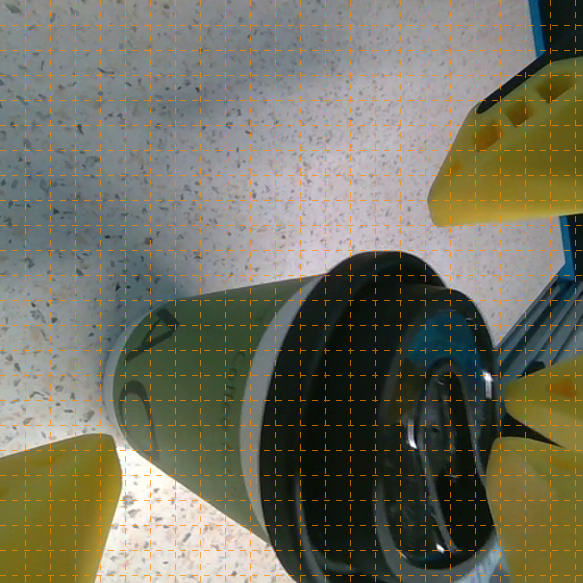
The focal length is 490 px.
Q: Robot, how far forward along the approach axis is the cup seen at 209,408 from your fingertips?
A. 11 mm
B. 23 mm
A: B
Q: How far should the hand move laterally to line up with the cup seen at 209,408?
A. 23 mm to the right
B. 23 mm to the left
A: B
